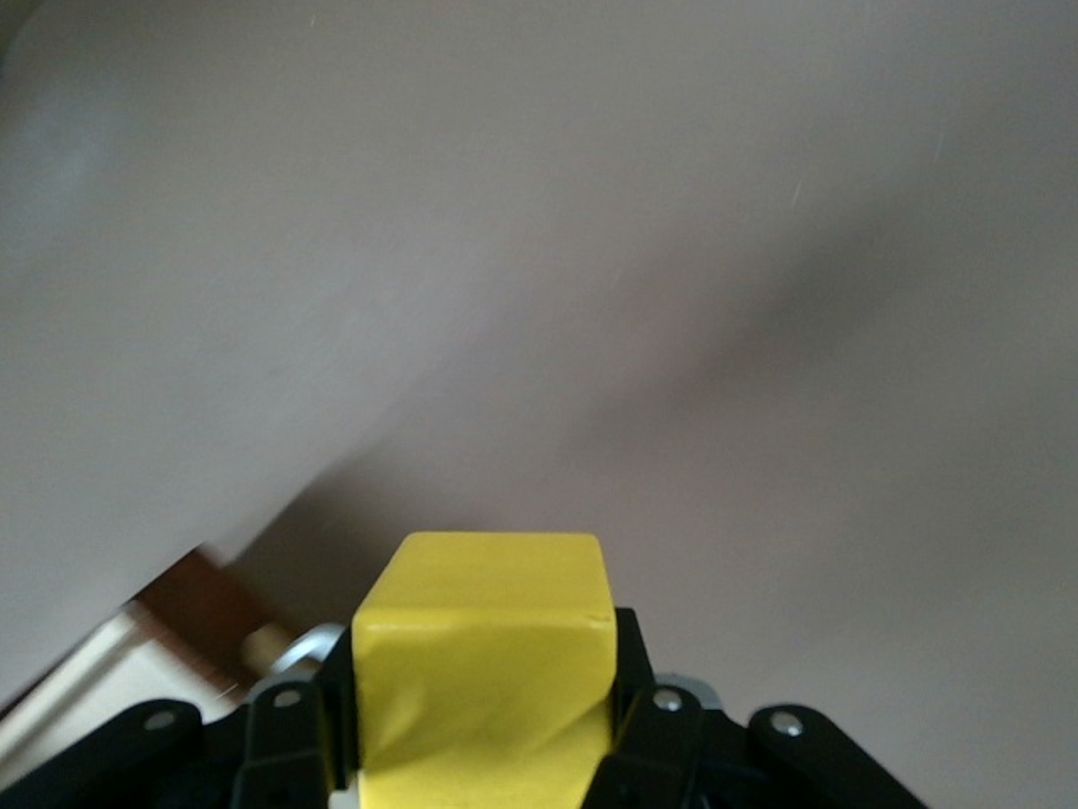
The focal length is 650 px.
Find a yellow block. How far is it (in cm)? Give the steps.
Position in the image: (484, 632)
Edges: (356, 670), (613, 670)
Span in the image = 613 - 356 = 257 px
True span ≈ 5.1 cm
Depth = focal length · true span / span in the image = 650 · 5.1 / 257 = 12.9 cm
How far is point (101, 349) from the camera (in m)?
0.47
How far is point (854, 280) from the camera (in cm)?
44.4
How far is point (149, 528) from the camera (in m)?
0.50
